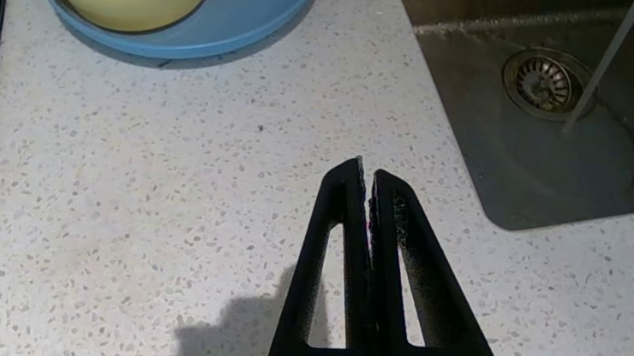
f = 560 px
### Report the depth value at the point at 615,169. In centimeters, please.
60.3 cm

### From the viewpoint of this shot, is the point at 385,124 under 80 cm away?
yes

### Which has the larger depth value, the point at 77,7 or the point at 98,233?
the point at 77,7

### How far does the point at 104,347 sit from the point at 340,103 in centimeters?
19.9 cm

